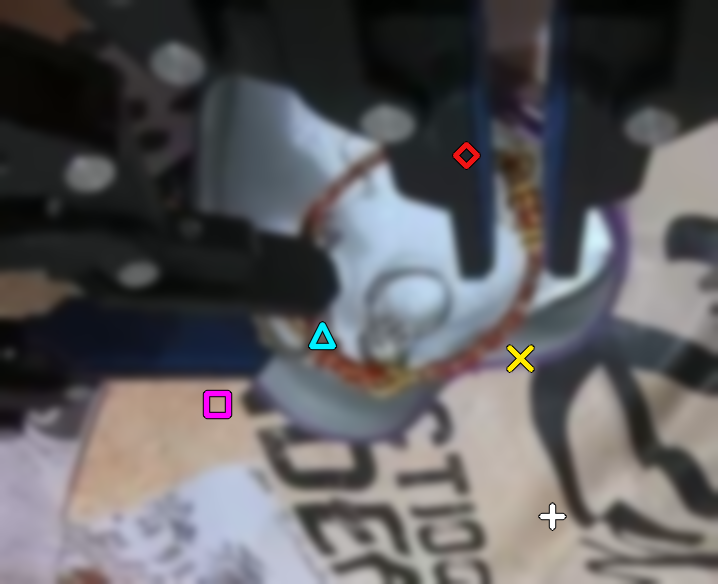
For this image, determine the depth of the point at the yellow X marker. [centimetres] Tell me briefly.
Maybe 15.1 centimeters.

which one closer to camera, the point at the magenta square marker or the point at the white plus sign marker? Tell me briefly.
The point at the white plus sign marker is closer to the camera.

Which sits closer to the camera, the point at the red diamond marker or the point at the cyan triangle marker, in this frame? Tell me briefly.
Going with the point at the red diamond marker.

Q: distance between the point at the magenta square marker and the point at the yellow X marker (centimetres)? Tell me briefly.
My estimate is 11.7 centimeters.

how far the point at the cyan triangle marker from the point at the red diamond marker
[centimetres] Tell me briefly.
Somewhere around 7.9 centimeters.

